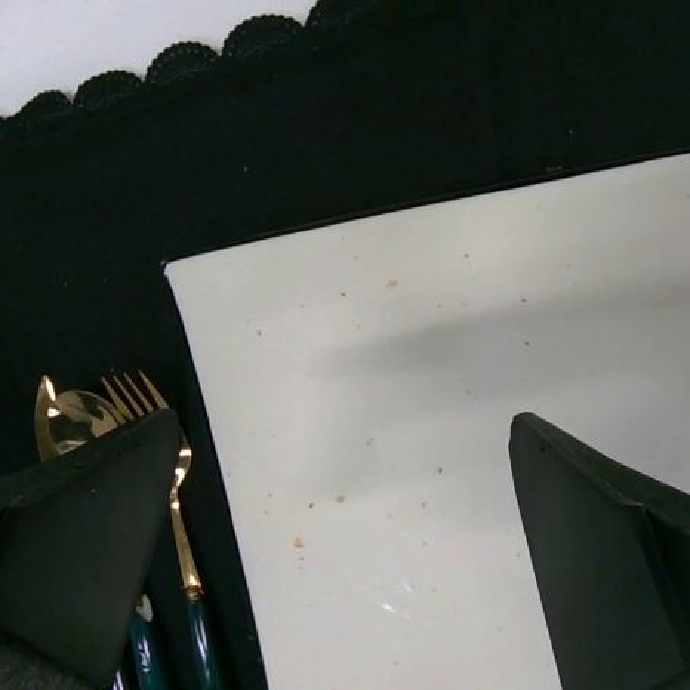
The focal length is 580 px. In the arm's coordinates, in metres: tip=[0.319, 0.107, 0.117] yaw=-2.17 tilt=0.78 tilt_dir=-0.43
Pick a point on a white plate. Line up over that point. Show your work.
White plate: at (372, 351)
Going straight down, the gripper lands at: (387, 376)
Error right in the picture ≈ -0.005 m
Error up in the picture ≈ 0.010 m
Picture right, in the arm's axes = (cos(yaw), sin(yaw)) = (cos(-2.17), sin(-2.17)) = (-0.564, -0.826)
Picture up, in the arm's axes = (-sin(yaw), cos(yaw)) = (0.826, -0.564)
Move = error right · picture right + error up · picture up = -0.005 · (-0.564, -0.826) + 0.010 · (0.826, -0.564) = (0.011, -0.002) m
Goal = tip + move = (0.319, 0.107) + (0.011, -0.002) = (0.330, 0.105) m
Distance to move = √(0.011² + (-0.002)²) = 0.011 m
Lined up before moving (within 0.02 m)? 0.011 < 0.02, so yes
